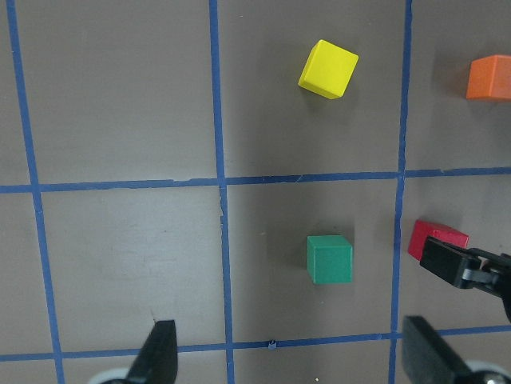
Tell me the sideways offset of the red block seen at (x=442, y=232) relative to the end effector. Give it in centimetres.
About 21.7 cm to the right.

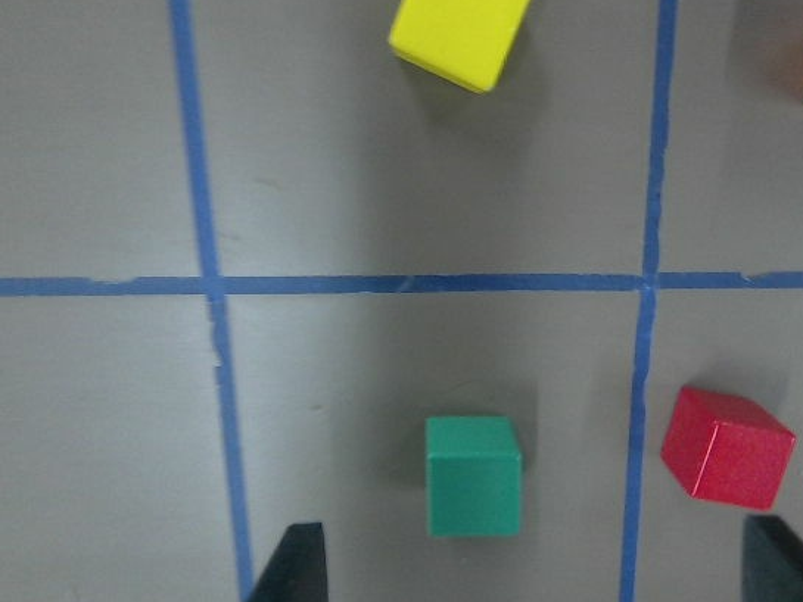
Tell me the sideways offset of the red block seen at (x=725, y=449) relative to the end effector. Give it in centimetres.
About 12.0 cm to the right.

